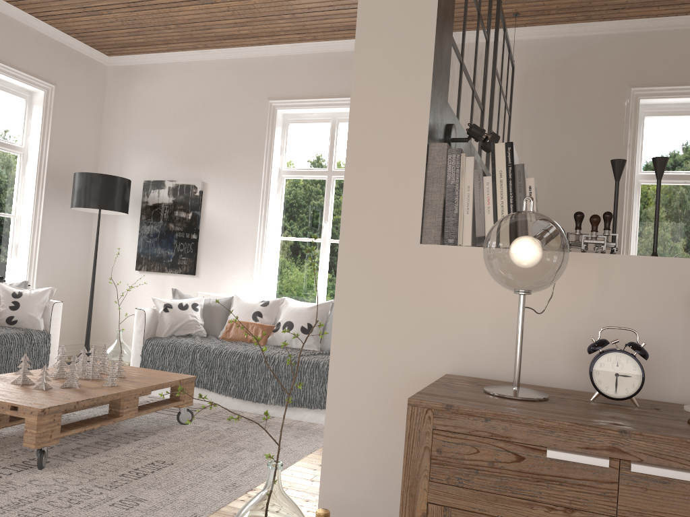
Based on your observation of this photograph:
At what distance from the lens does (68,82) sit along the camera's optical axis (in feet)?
19.0

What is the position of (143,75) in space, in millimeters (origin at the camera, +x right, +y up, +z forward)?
(-2054, 1875, 6103)

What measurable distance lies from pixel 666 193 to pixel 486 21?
235cm

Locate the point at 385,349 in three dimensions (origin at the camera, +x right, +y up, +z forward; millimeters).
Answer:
(109, -242, 1598)

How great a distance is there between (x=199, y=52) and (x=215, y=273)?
216 cm

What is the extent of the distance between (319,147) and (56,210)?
2613 millimetres

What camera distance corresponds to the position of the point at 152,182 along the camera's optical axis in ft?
19.5

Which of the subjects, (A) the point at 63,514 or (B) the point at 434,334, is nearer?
(B) the point at 434,334

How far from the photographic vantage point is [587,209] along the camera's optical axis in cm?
457

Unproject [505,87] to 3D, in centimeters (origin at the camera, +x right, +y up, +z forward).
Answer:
(110, 118, 412)

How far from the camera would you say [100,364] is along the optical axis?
357cm

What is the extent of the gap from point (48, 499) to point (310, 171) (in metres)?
3.76

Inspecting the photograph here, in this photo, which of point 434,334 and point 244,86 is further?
point 244,86

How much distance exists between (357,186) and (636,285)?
74 centimetres

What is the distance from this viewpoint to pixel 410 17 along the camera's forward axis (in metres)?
1.63

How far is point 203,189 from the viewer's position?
5.77 meters

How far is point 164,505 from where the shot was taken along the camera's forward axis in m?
2.41

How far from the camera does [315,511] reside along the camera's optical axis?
2.48 meters

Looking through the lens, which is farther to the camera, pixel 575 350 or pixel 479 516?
pixel 575 350

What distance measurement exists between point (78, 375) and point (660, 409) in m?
2.84

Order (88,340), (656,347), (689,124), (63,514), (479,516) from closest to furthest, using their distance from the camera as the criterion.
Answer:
(479,516) < (656,347) < (63,514) < (689,124) < (88,340)

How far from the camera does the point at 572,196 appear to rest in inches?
182

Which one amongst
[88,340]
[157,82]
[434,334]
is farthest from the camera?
[157,82]
